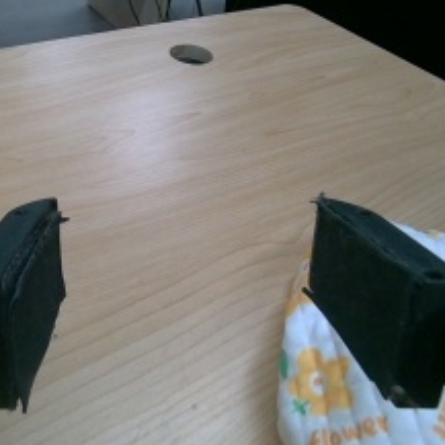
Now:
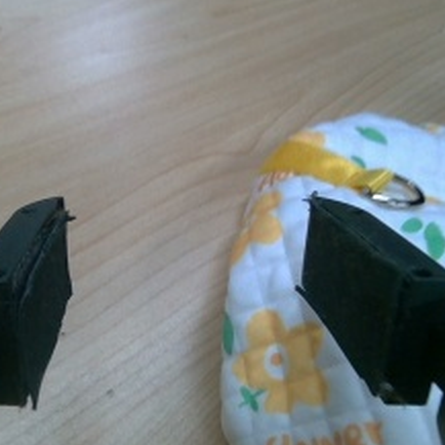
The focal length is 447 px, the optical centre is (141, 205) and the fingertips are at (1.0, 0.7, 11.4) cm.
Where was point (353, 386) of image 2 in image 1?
[369, 395]
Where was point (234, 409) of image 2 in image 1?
[288, 414]
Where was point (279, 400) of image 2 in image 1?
[320, 408]
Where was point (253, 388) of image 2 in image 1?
[301, 400]
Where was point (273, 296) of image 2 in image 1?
[316, 338]
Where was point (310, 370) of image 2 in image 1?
[341, 387]
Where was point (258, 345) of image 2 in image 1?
[305, 371]
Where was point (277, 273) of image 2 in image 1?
[318, 323]
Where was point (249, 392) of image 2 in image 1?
[298, 403]
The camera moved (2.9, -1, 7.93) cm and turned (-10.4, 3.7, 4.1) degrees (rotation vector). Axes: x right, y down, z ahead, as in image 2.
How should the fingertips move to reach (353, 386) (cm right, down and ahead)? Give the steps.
In image 1: (369, 395)
Lens distortion: small
With the camera's turn undone = (369, 395) rotated by (10.4, -3.7, -4.1) degrees = (332, 287)
Shift in y = 287 - 386 = -99 px
Pixels from centre = 287 - 205 = 82 px
Depth = (focal length · move down - pixels from centre · move ahead) / shift = (447 · (-1) - 82 · 7.93) / (-99) = (-447 - 650.26) / (-99) = -1097.26 / (-99) = 11.1 cm
Right of the camera = (x - centre x) · depth / focal length = (353 - 141) · 11.1 / 447 = 5.3 cm
Down from the camera = (y - centre y) · depth / focal length = (386 - 205) · 11.1 / 447 = 4.5 cm
From the fingertips = (right, down, depth) - fingertips = (5.3, 4.5, 11.1) - (1.0, 0.7, 11.4) = (4.3, 3.8, -0.3) cm
Would closing now pinch that exact spot? no
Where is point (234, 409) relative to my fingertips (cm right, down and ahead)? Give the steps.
In image 1: (288, 414)
Lens distortion: small
With the camera's turn undone = (288, 414) rotated by (10.4, -3.7, -4.1) degrees = (259, 310)
Shift in y = 310 - 409 = -99 px
Pixels from centre = 310 - 205 = 105 px
Depth = (focal length · move down - pixels from centre · move ahead) / shift = (447 · (-1) - 105 · 7.93) / (-99) = (-447 - 832.65) / (-99) = -1279.65 / (-99) = 12.9 cm
Right of the camera = (x - centre x) · depth / focal length = (234 - 141) · 12.9 / 447 = 2.7 cm
Down from the camera = (y - centre y) · depth / focal length = (409 - 205) · 12.9 / 447 = 5.9 cm
From the fingertips = (right, down, depth) - fingertips = (2.7, 5.9, 12.9) - (1.0, 0.7, 11.4) = (1.7, 5.2, 1.5) cm
Would closing now pinch that exact spot? no
